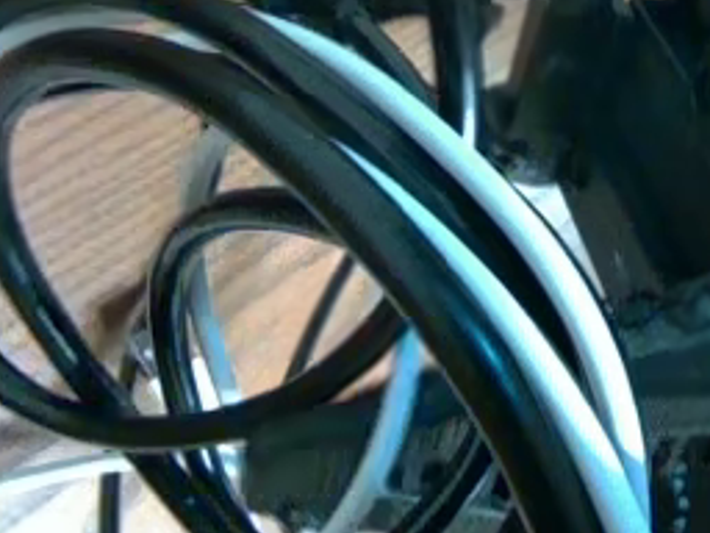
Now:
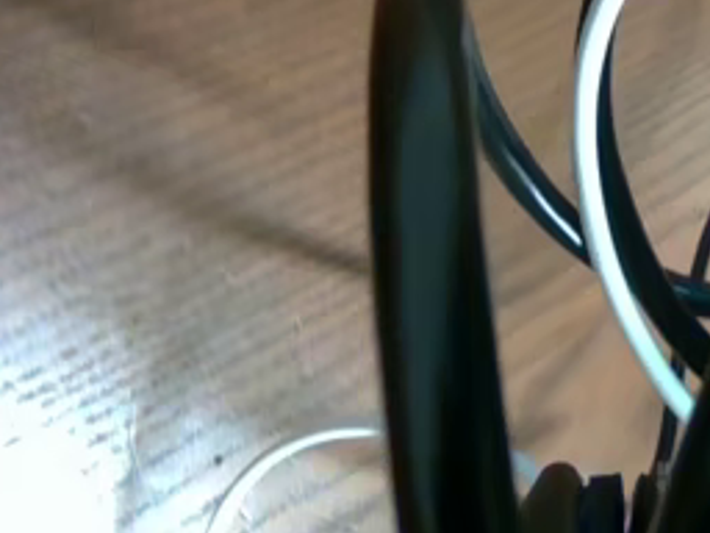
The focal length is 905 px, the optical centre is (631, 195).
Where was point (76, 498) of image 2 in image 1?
out of view
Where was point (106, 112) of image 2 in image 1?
out of view
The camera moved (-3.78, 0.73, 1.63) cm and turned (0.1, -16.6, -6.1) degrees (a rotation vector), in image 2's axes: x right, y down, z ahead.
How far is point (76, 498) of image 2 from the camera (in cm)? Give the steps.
In image 1: out of view, so can't triangulate
Estimated depth ~ 16.5 cm
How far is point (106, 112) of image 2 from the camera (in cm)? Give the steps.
In image 1: out of view, so can't triangulate
Estimated depth ~ 15.8 cm
